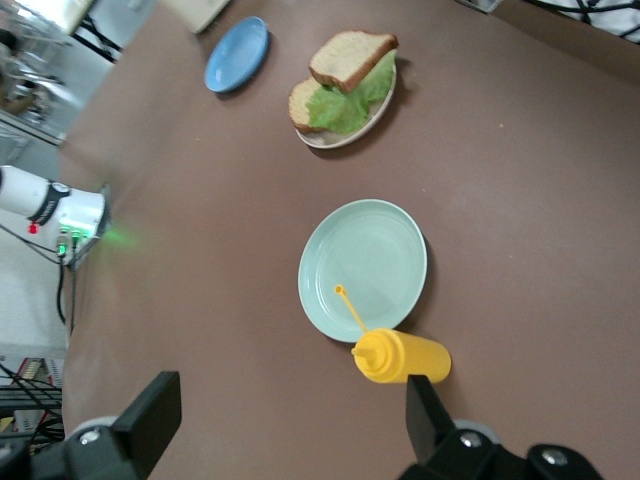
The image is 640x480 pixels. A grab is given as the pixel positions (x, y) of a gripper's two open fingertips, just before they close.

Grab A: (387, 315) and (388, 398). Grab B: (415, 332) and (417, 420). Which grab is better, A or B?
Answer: A

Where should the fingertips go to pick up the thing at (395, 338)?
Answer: [[382, 393], [393, 318]]

